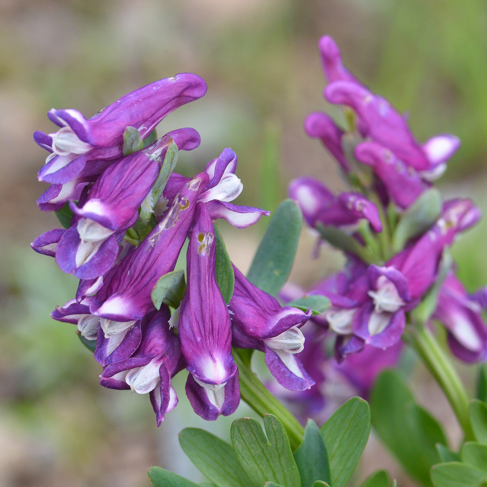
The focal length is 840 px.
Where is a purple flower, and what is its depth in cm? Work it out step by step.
Location: (207, 328)
Opposite edges: (196, 205), (214, 419)
Apparent span = sqrt((214 - 196)^2 + (419 - 205)^2) = 215 px
Actual span ≈ 2.0 cm
Distance from the camera = focal length * actual span / apparent span = 840 * 2.0 / 215 = 7.8 cm
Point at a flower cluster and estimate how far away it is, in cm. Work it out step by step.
Location: (148, 251)
Opposite edges: (95, 117), (229, 414)
Apparent span = sqrt((229 - 95)^2 + (414 - 117)^2) = 326 px
Actual span ≈ 3.0 cm
Distance from the camera = focal length * actual span / apparent span = 840 * 3.0 / 326 = 7.7 cm
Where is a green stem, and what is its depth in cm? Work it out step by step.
Location: (442, 374)
Opposite edges: (415, 325), (474, 438)
Apparent span = sqrt((474 - 415)^2 + (438 - 325)^2) = 127 px
Actual span ≈ 1.5 cm
Distance from the camera = focal length * actual span / apparent span = 840 * 1.5 / 127 = 9.9 cm
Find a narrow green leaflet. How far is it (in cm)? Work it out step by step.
Location: (277, 249)
Opposite edges: (262, 290), (293, 201)
Apparent span = sqrt((293 - 262)^2 + (290 - 201)^2) = 94 px
Actual span ≈ 1.1 cm
Distance from the camera = focal length * actual span / apparent span = 840 * 1.1 / 94 = 9.8 cm
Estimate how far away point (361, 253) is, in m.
0.10
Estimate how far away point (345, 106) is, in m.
0.11
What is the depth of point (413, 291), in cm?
9.7
